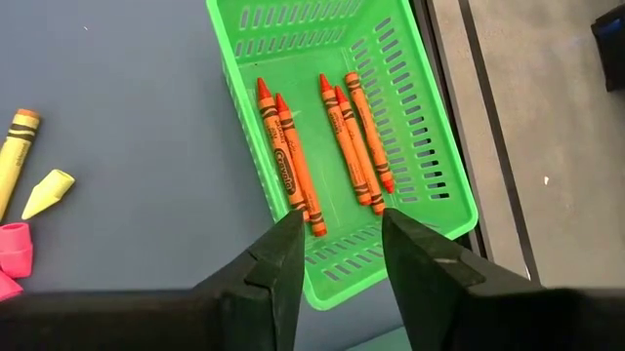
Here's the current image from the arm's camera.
Operator: Nudging the yellow stub sideways with fingers on its right side in the camera's view: toward the gripper or away from the gripper?
Robot: Away from the gripper
Operator: If the goal is to get the yellow stub farther from the photo's vertical midline, should I tap its right or left side?
Robot: Right
